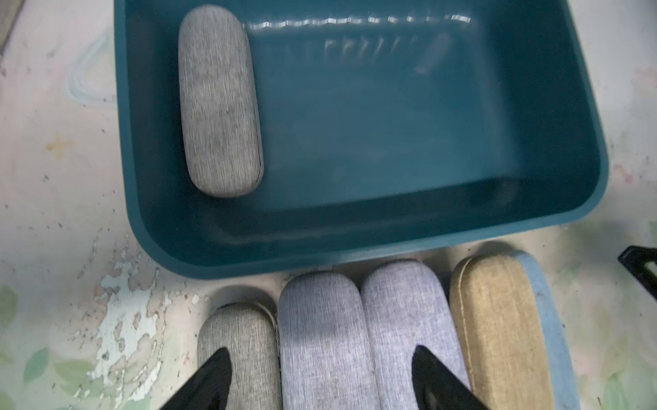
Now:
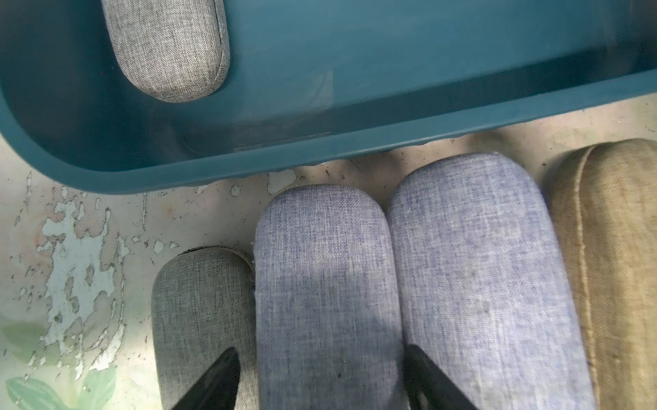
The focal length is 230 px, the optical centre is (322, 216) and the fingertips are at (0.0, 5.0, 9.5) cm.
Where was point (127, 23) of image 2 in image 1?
[201, 152]
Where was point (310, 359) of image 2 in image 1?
[316, 388]
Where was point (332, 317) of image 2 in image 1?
[328, 360]
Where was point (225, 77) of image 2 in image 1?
[259, 183]
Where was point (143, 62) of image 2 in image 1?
[209, 177]
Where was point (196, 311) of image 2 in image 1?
[235, 353]
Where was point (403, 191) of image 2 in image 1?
[371, 281]
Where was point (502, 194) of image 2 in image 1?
[423, 286]
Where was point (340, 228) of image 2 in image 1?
[330, 302]
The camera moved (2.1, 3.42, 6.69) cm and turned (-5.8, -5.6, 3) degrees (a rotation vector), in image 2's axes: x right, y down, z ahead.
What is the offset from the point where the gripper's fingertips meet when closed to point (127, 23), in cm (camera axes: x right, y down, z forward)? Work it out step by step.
In image 1: (201, 152)
Lens distortion: small
Without the rotation = (201, 152) rotated by (5.8, 5.6, -3) degrees = (221, 136)
Shift in y = 136 - 23 = 113 px
Pixels from centre = 136 - 216 = -80 px
Depth = (focal length · move down - pixels from centre · move ahead) / shift = (230 · 3.42 - (-80) · 6.69) / 113 = (786.6 - (-535.2)) / 113 = 1321.8 / 113 = 11.7 cm
Right of the camera ≈ -9.9 cm
Down from the camera ≈ -9.2 cm
Offset = (right, down, depth) - fingertips = (-9.9, -9.2, 11.7) - (0.0, 5.0, 9.5) = (-9.9, -14.2, 2.2) cm
Would the fingertips close on that exact spot? no
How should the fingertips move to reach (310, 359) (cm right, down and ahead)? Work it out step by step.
In image 1: (316, 388)
Lens distortion: small
Without the rotation = (316, 388) rotated by (5.8, 5.6, -3) degrees = (346, 354)
Shift in x = 346 - 310 = 36 px
Pixels from centre = 346 - 322 = 24 px
Depth = (focal length · move right - pixels from centre · move ahead) / shift = (230 · 2.1 - 24 · 6.69) / 36 = (483 - 160.56) / 36 = 322.44 / 36 = 9.0 cm
Right of the camera ≈ -0.5 cm
Down from the camera ≈ 5.2 cm
Offset = (right, down, depth) - fingertips = (-0.5, 5.2, 9.0) - (0.0, 5.0, 9.5) = (-0.5, 0.2, -0.5) cm
Would the fingertips close on that exact spot? yes
